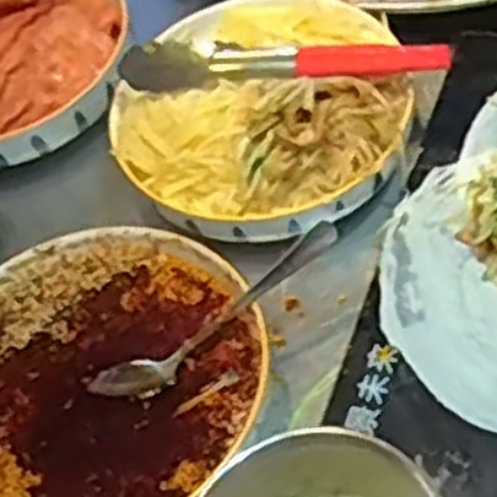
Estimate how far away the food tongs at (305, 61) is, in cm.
71.3
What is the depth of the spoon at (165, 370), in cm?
63.1
